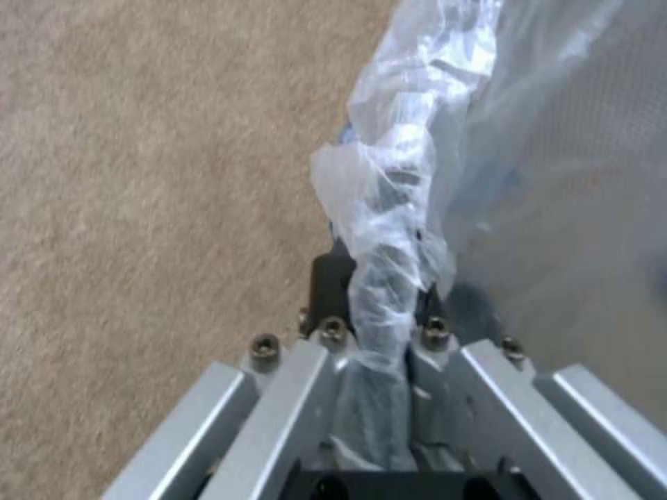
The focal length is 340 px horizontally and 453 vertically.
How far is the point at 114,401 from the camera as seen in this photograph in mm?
315

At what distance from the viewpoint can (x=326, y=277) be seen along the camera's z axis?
11.8cm

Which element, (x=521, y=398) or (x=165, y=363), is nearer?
(x=521, y=398)

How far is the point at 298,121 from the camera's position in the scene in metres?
0.391

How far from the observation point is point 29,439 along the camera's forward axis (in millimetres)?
306

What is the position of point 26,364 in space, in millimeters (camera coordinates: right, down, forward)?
(-293, 80, 319)

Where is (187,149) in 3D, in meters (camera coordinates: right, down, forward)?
(-0.162, -0.085, 0.375)

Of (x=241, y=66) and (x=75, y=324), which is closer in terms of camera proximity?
(x=75, y=324)

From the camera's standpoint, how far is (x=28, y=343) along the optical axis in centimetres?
32.3

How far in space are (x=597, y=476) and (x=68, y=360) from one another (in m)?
0.403

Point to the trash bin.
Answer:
(389,228)

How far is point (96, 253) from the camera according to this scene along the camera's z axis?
346mm

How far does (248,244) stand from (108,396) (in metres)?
0.169

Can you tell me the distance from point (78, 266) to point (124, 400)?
11.7 centimetres

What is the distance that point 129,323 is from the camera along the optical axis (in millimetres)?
332

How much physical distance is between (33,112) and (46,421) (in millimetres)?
249

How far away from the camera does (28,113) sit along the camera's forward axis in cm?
36.8

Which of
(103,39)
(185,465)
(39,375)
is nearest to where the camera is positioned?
(185,465)
